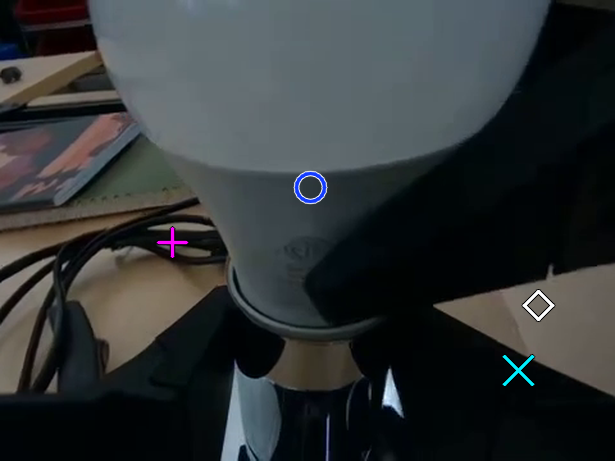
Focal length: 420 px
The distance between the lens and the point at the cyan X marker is 7 cm.
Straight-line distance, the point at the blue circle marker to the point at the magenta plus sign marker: 20 cm.
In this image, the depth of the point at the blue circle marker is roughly 6 cm.
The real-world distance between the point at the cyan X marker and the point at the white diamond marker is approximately 16 cm.
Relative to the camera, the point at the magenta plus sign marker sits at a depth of 24 cm.
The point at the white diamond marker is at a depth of 21 cm.
